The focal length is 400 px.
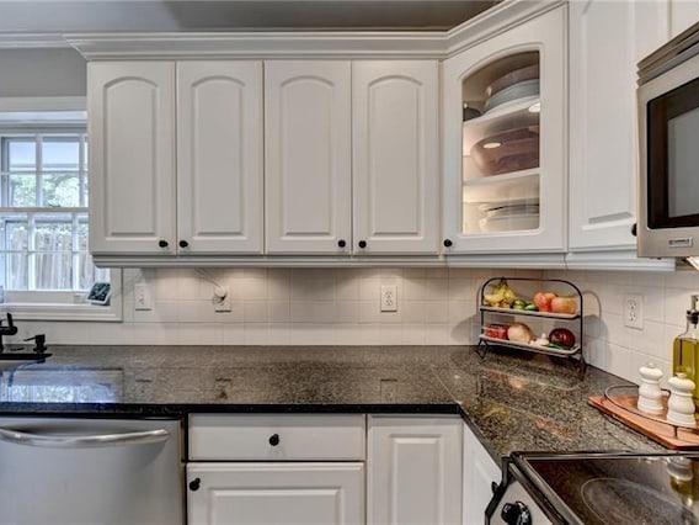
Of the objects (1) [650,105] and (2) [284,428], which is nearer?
(1) [650,105]

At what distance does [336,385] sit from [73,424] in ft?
2.66

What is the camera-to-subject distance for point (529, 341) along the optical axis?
1652 millimetres

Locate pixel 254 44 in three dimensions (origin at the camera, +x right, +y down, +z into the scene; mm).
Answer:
(-377, -853, 1552)

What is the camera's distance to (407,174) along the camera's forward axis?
158 centimetres

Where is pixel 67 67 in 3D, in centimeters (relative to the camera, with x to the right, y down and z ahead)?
(-136, -94, 186)

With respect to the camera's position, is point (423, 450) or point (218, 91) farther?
point (218, 91)

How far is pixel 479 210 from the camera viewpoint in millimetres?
1560

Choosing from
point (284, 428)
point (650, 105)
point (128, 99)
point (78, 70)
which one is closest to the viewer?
point (650, 105)

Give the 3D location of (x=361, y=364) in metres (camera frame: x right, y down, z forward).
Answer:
(0.04, 0.41, 1.60)

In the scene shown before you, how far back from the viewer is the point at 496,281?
1887 mm

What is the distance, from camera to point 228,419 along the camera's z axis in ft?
3.90

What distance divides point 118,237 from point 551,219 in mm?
1601

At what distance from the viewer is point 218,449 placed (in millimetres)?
1189

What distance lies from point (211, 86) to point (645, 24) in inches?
54.6

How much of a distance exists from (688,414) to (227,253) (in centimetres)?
148

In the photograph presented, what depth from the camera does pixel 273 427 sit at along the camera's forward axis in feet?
3.92

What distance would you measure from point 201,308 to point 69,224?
2.82 feet

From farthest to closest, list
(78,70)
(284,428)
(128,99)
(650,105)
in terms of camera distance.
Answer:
(78,70) → (128,99) → (284,428) → (650,105)

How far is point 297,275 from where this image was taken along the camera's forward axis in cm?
188

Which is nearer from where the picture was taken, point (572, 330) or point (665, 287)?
point (665, 287)

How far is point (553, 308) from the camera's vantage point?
1.59m

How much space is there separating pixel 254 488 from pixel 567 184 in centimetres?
136
